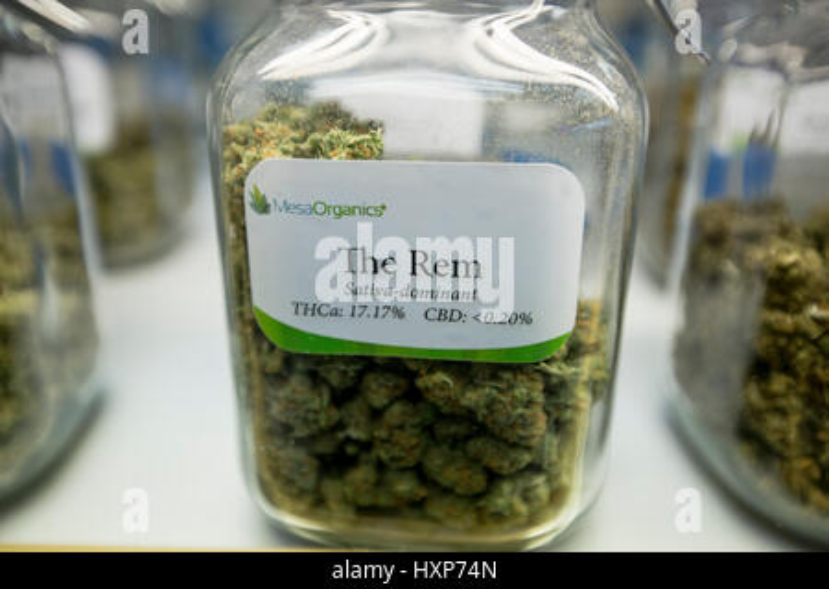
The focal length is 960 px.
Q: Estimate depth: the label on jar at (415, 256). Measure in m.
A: Maybe 0.282 m.
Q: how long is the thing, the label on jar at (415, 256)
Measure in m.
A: I'd say 0.097 m.
